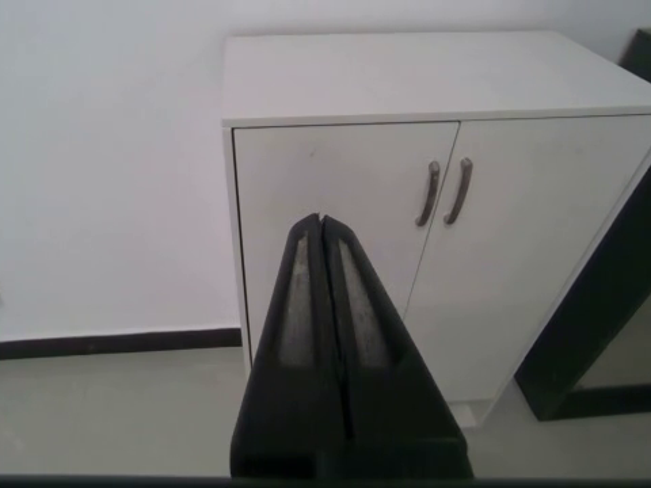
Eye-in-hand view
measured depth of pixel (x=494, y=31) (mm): 699
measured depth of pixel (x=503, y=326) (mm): 762
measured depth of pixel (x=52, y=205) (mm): 768
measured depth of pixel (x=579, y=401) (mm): 1039
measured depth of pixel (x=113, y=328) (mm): 1012
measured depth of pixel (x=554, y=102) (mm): 499
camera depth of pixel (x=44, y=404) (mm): 963
